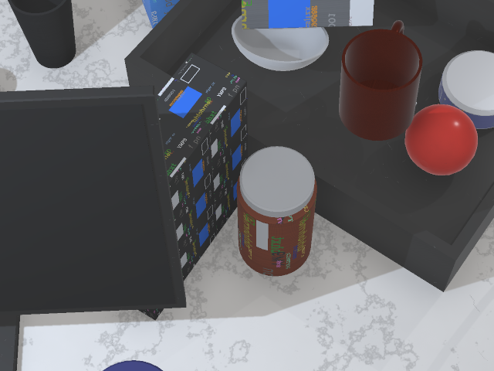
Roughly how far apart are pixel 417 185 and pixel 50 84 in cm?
42.2

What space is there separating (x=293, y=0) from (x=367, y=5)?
3.08 inches

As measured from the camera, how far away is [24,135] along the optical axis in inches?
27.09

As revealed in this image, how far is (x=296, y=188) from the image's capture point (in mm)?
953

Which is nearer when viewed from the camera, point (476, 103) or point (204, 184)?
point (204, 184)

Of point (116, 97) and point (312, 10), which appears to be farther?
point (312, 10)

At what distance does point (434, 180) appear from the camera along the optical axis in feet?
3.66

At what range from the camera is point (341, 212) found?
1062 mm

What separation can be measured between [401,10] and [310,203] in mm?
361

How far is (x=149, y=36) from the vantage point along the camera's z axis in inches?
44.07

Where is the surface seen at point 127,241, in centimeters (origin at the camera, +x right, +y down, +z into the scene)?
(-9.4, 4.4, 83.2)

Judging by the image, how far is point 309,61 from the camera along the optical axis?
1.10 m

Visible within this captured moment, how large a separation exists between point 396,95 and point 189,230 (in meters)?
0.24

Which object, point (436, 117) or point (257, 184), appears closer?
point (257, 184)

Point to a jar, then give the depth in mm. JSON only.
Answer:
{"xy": [275, 210], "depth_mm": 943}

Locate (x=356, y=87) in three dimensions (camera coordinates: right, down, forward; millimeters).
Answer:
(106, -94, 1017)

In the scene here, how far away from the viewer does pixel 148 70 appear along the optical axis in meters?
1.10

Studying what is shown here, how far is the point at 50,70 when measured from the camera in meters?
1.19

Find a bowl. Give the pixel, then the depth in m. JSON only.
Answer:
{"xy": [280, 45], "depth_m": 1.154}
